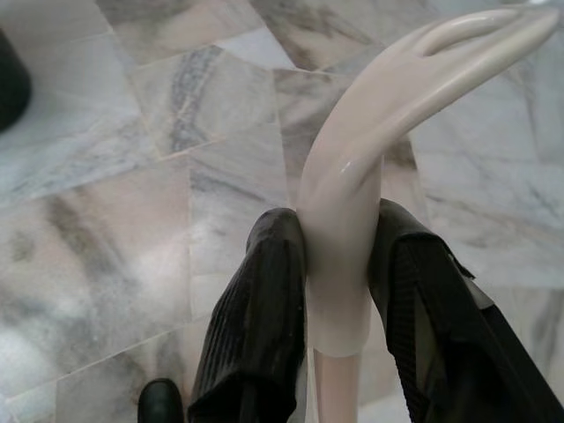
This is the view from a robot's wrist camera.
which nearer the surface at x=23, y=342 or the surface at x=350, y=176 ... The surface at x=350, y=176.
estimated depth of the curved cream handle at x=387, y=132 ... 68mm.
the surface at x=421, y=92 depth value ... 65mm.
